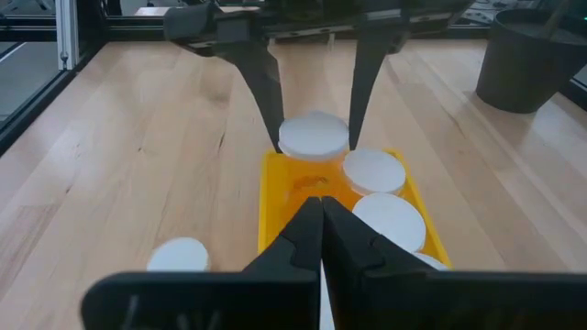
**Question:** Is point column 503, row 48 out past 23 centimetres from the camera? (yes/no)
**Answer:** yes

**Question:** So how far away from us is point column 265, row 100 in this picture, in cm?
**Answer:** Estimated at 20.1 centimetres.

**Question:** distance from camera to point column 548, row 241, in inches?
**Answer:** I'd say 10.0 inches.

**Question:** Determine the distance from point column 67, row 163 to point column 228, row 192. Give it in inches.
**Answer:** About 6.8 inches apart.

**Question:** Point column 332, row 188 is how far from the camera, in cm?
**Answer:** Looks like 21.4 centimetres.

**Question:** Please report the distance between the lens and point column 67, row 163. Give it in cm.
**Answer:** About 30.2 centimetres from the camera.

